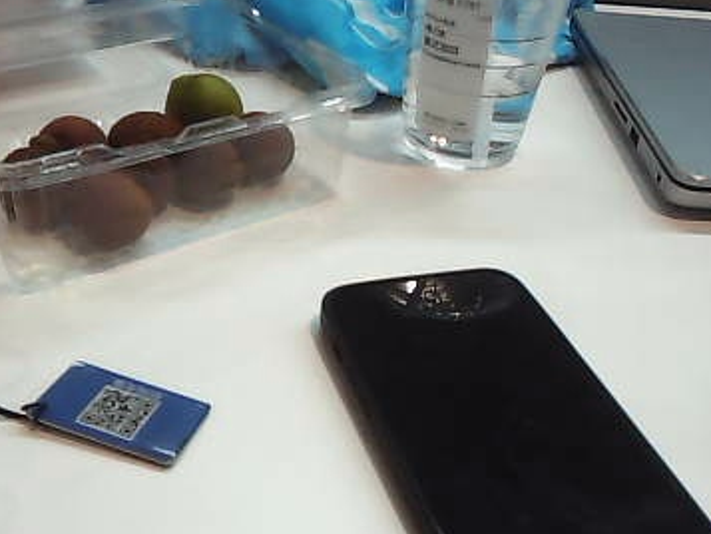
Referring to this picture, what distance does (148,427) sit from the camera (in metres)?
0.275

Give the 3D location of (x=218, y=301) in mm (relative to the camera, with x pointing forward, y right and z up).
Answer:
(340, -52, -13)

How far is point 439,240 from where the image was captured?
1.283ft

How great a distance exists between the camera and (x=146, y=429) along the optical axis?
27.4 centimetres

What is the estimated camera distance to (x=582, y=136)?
19.34 inches

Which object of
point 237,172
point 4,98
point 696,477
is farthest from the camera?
point 4,98

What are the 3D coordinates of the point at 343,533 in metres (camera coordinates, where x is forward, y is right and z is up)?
(0.252, -0.003, -0.076)

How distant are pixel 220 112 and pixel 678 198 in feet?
0.691

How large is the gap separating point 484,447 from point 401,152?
21.6 cm

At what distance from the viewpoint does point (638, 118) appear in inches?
18.38

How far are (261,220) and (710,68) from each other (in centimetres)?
29.1

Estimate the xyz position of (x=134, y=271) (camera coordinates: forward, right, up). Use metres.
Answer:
(0.350, -0.086, -0.002)

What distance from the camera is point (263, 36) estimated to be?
51.3cm

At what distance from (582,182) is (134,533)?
28.8cm

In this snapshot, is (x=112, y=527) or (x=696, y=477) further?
(x=696, y=477)

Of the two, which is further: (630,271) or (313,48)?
(313,48)

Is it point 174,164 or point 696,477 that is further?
point 174,164

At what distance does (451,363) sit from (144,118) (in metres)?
0.182

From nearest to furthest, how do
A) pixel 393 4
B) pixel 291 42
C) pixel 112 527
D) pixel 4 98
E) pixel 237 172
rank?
pixel 112 527 → pixel 237 172 → pixel 4 98 → pixel 291 42 → pixel 393 4

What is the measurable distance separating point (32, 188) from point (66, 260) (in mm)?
38

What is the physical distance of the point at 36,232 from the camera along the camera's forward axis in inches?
12.60

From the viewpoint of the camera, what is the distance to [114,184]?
32.5cm

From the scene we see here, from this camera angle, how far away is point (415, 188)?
428 millimetres
